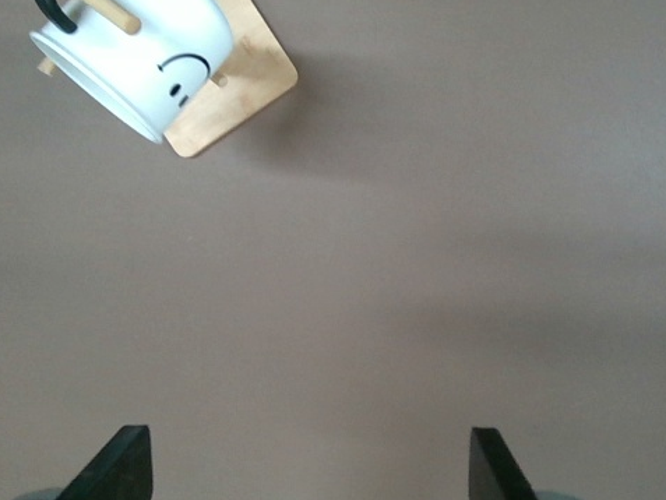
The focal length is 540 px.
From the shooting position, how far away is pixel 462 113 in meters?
0.580

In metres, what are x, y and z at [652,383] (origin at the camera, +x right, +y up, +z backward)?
(0.363, -0.152, -0.601)

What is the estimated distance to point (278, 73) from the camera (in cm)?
58.3

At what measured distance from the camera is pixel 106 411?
2.176ft

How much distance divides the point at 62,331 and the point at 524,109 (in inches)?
23.28

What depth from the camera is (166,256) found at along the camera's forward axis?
63.0 cm

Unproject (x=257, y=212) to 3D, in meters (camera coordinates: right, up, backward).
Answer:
(-0.085, 0.042, -0.614)

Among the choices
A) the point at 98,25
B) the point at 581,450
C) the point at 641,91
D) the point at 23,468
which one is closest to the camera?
the point at 98,25

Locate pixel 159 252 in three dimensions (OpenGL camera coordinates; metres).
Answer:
(-0.200, -0.002, -0.630)

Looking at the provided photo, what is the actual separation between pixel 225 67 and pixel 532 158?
34.6 centimetres

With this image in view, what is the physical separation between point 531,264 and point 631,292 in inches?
4.56

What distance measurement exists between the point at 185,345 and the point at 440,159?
0.365 metres

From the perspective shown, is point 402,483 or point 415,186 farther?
point 402,483

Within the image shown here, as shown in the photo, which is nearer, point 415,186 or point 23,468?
point 415,186

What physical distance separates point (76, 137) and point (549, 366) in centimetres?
60.0

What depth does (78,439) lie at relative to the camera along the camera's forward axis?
2.204ft

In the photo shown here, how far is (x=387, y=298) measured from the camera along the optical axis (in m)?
0.614

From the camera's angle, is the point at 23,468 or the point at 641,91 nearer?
the point at 641,91

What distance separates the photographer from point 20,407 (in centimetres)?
67.2

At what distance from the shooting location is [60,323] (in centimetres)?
65.3

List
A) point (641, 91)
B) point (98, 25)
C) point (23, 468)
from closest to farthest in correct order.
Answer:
point (98, 25) < point (641, 91) < point (23, 468)

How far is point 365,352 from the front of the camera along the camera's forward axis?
2.052ft

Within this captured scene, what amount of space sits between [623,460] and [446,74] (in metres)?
0.485
